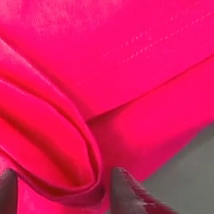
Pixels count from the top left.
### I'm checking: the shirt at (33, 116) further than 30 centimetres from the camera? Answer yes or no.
no

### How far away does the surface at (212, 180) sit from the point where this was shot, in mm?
About 168 millimetres.

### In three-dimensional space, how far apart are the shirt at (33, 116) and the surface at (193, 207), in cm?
Roughly 8.0 centimetres in a straight line.

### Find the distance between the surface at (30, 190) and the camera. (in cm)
Close to 15.8 centimetres.

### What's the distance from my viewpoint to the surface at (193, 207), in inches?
That's 6.6 inches.

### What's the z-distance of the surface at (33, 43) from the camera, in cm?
17.4 centimetres.

